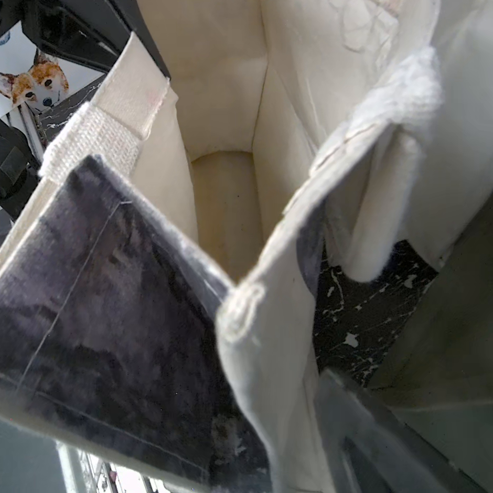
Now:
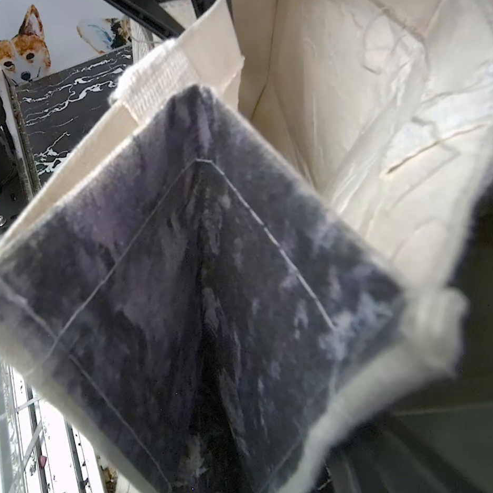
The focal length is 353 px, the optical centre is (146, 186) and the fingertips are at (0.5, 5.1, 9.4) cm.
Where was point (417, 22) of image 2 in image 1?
out of view
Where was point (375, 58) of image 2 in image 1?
[356, 38]
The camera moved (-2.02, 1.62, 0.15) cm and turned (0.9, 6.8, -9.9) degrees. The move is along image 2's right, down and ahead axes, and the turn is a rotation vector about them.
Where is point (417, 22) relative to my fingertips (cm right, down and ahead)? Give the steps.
Same point in image 1: out of view, so can't triangulate
Depth by eye ~ 15.7 cm
Right of the camera ~ 12.1 cm
Down from the camera ~ -6.8 cm
From the fingertips = (right, down, depth) - fingertips = (12.1, -6.8, 15.7) - (0.5, 5.1, 9.4) = (11.6, -11.9, 6.3) cm
Between the fingers? no
